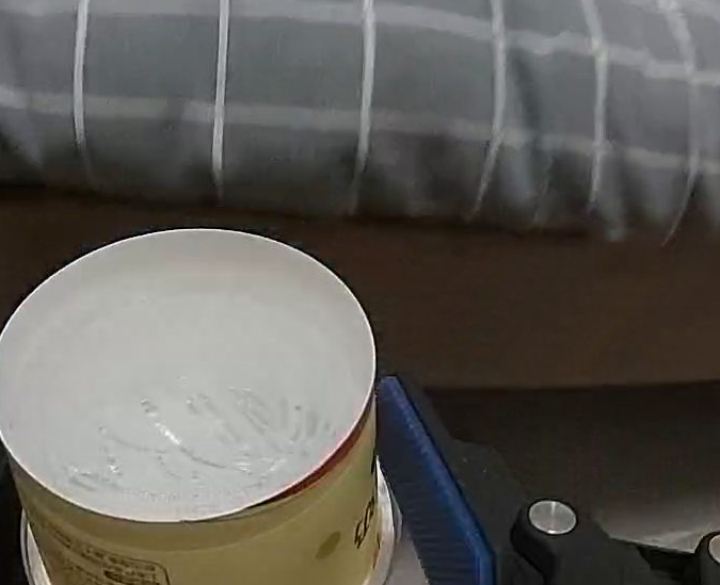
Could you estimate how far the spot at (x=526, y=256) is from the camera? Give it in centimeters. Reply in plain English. 30.4 cm.
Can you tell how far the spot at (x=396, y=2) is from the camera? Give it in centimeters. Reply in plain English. Maybe 20.9 cm.
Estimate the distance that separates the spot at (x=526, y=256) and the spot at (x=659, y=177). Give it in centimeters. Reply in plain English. Looks like 8.1 cm.
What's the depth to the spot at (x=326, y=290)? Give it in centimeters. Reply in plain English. The camera is 11.2 cm from the spot at (x=326, y=290).
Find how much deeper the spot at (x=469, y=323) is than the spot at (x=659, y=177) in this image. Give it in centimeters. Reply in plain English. Something like 11.5 cm.
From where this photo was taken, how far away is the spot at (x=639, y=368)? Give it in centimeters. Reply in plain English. It's roughly 42.9 cm from the lens.
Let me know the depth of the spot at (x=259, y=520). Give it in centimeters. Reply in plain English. Roughly 8.5 cm.
